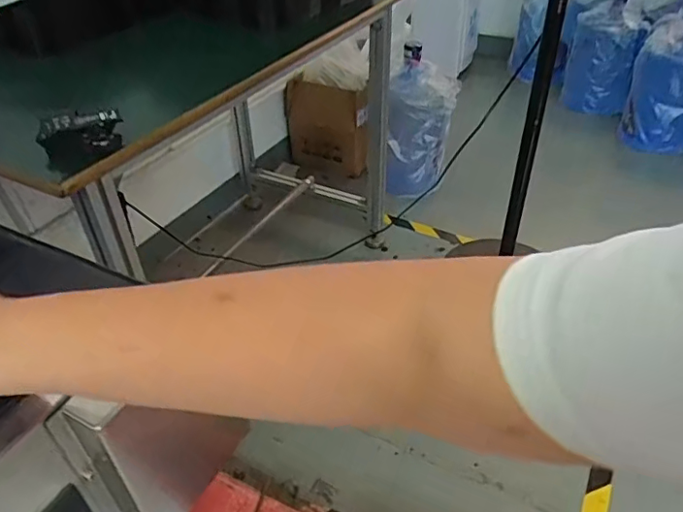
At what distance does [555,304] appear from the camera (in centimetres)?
19.8

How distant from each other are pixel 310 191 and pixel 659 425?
4.889 feet

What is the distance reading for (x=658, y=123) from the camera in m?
2.01

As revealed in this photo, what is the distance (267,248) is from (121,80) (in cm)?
78.1

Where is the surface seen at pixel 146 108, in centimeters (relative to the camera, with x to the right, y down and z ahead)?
(-37.7, -28.5, 104.4)

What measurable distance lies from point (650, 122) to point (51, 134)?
206.3cm

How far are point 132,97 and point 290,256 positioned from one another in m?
0.78

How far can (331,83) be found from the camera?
75.10 inches

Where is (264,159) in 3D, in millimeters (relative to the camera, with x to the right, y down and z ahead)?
(-281, -351, 1970)

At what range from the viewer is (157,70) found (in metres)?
1.01

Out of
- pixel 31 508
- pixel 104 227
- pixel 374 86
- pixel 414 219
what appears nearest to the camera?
pixel 31 508

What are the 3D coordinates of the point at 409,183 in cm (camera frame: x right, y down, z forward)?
(23.9, -25.2, 189.1)

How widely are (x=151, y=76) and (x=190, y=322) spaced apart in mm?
898

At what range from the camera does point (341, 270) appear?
0.27 m

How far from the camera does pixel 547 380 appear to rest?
195 mm

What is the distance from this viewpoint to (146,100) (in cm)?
103.7

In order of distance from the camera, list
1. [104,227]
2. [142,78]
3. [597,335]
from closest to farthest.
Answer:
[597,335]
[104,227]
[142,78]

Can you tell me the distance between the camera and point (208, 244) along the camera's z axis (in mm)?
1760

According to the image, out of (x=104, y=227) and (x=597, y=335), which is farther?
(x=104, y=227)

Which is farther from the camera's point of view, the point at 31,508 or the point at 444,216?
the point at 444,216

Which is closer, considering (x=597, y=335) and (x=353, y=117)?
(x=597, y=335)

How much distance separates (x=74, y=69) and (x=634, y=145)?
6.580ft

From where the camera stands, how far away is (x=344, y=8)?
45.27 inches
